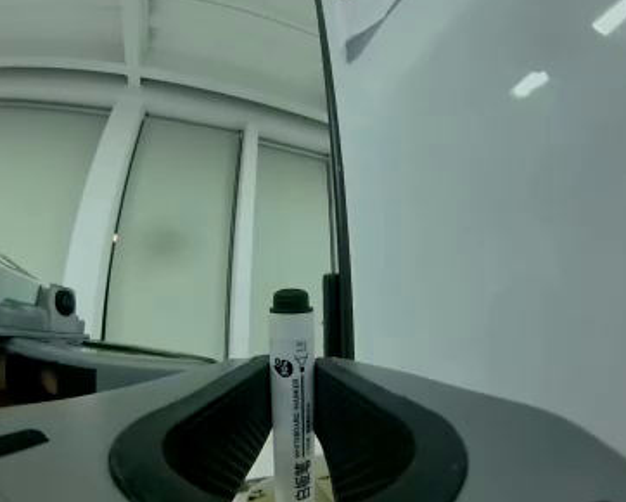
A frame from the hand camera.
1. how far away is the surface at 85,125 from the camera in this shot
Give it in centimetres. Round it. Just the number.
137
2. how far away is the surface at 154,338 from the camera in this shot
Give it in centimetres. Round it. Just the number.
145
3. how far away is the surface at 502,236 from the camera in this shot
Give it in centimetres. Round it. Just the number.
12
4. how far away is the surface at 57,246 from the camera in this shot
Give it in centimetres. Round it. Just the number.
125
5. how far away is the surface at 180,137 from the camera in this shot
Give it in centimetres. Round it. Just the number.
166
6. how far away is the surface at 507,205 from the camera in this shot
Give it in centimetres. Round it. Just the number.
12
